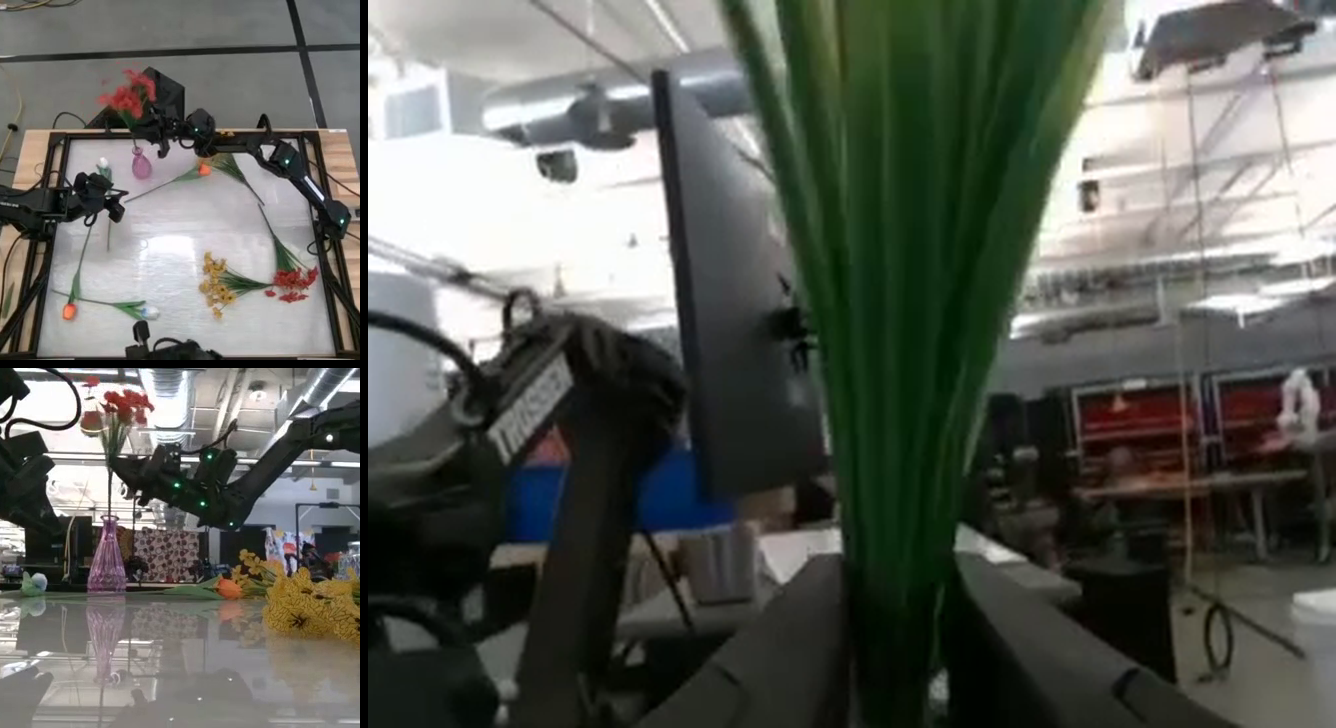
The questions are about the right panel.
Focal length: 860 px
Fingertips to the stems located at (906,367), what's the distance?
Approximately 3.6 cm

